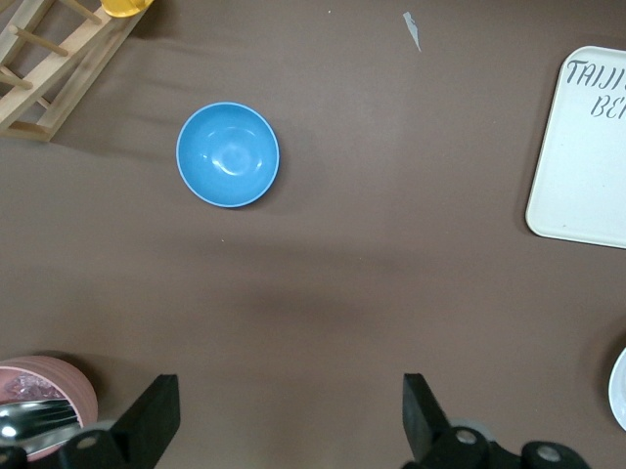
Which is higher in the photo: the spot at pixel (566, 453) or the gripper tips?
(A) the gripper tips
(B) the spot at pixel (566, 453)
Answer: A
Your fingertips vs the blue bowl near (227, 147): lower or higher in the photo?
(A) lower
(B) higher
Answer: A
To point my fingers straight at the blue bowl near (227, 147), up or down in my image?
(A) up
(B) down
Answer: A
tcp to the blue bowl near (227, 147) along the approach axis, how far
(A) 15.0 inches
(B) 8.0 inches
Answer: A
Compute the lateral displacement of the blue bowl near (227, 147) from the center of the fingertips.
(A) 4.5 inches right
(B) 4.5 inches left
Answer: B
